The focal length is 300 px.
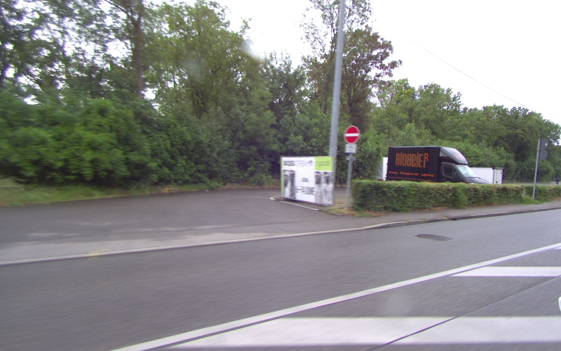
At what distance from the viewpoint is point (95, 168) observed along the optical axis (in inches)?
560

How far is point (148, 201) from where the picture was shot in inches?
454

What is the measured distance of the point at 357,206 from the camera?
34.8ft

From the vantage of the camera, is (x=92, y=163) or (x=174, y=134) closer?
(x=92, y=163)

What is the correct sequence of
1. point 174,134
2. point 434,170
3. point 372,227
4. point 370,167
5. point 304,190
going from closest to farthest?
point 372,227, point 304,190, point 174,134, point 434,170, point 370,167

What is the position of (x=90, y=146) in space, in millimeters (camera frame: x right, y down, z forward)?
(-8557, -1256, 13595)

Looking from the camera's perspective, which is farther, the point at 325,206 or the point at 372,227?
the point at 325,206

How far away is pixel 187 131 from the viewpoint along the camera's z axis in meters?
17.9

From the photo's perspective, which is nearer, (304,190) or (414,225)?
(414,225)

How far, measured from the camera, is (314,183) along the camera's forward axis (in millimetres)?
11747

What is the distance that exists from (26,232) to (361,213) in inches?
351

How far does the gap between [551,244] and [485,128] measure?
212 ft

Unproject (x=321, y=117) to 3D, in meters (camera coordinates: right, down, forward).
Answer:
(3.31, -4.51, 24.60)

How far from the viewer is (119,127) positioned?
14729 millimetres

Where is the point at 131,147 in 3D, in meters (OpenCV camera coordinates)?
(-7.92, -1.42, 16.01)

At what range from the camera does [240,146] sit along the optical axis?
76.4 ft

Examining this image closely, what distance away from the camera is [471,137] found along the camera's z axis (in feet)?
198

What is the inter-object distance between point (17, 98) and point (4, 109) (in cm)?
88

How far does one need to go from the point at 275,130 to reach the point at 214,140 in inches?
207

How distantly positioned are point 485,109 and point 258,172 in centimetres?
6089

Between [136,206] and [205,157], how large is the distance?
9.58 metres

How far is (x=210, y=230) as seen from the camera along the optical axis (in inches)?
284

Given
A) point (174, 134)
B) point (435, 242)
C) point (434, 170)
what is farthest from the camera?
point (434, 170)
